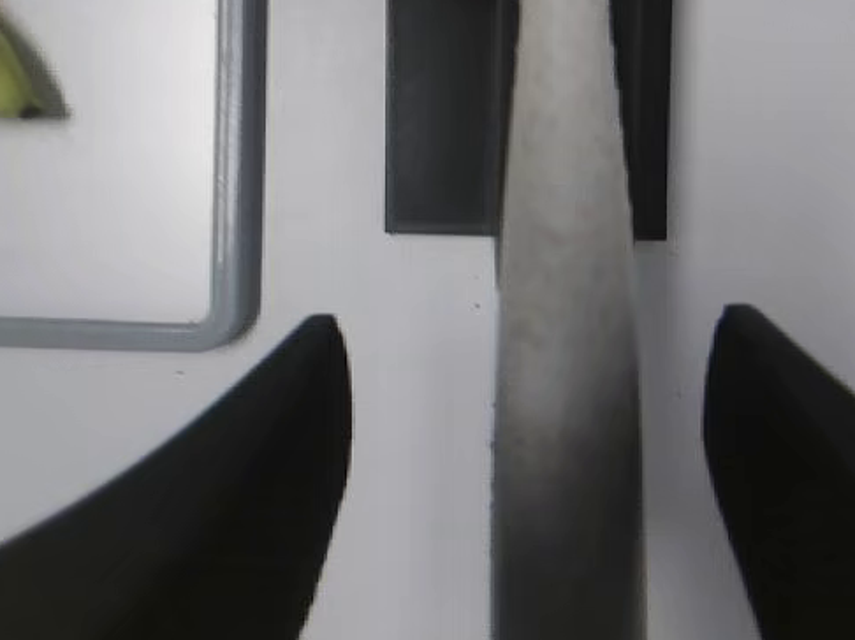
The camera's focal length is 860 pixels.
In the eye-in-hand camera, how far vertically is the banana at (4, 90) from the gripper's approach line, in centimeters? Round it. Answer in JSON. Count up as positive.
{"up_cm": 1}
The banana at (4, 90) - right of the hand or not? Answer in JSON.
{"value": false}
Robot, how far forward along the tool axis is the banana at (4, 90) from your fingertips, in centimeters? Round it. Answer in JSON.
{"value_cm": 10}
